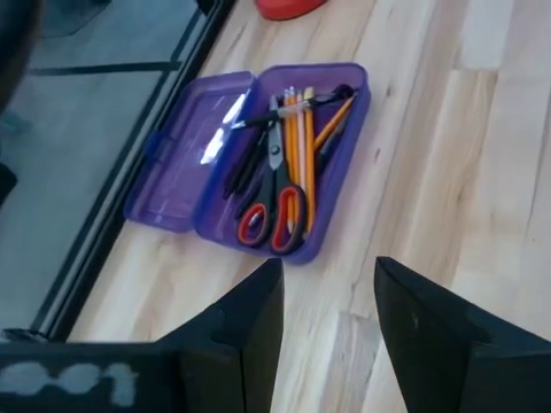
the scissors distance (gripper tips) ... 0.26 meters
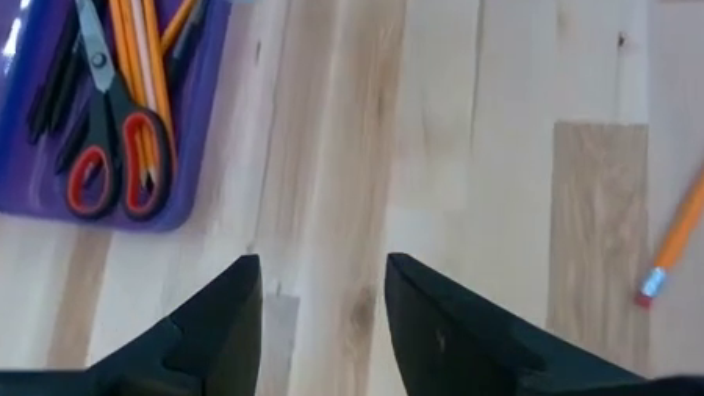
the orange pencil near [690, 210] distance (gripper tips) ... 0.24 meters
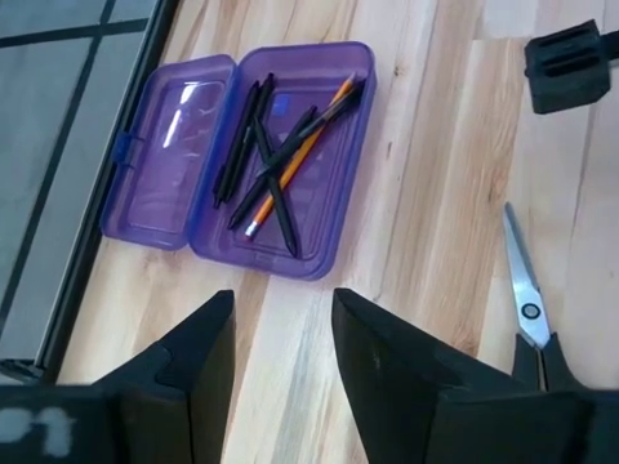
the orange pencil near [302, 154] distance (gripper tips) ... 0.30 meters
